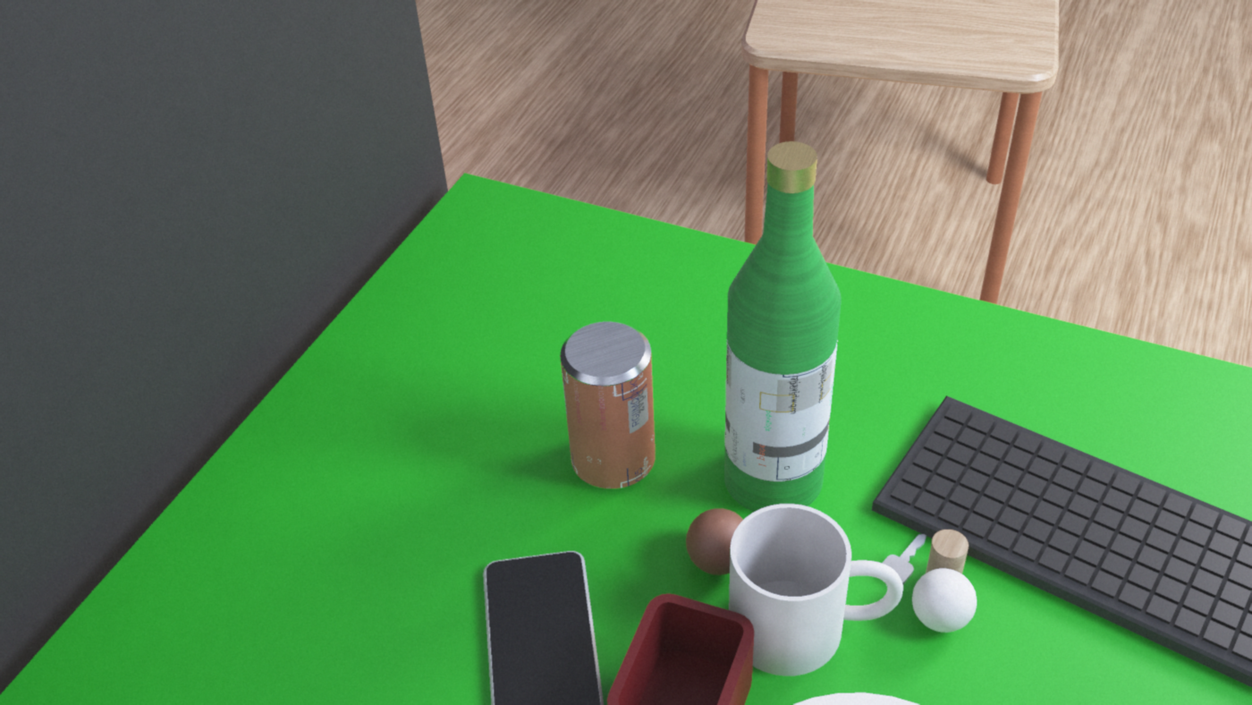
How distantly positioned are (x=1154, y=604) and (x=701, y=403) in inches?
14.57

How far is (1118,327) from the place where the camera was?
203.6cm

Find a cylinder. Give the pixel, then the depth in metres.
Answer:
(948,551), 0.881 metres

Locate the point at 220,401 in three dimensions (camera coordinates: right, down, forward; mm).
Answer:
(-340, 41, 1074)

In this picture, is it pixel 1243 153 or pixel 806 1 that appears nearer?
pixel 806 1

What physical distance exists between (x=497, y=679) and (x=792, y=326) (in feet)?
1.012

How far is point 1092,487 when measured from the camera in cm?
94.7

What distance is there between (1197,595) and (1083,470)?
0.124 meters

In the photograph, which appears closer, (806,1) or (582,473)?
(582,473)

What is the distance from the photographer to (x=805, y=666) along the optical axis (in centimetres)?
85.8

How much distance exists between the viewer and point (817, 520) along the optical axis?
0.855 metres

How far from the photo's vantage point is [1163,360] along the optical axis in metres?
1.061

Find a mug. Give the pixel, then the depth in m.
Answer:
[799, 568], 0.900 m

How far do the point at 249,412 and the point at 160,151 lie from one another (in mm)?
272

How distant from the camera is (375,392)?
1.074 m

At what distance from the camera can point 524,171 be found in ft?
7.890

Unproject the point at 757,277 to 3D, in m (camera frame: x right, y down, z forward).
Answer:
(0.085, -0.048, 0.828)

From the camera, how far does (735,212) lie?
2288mm
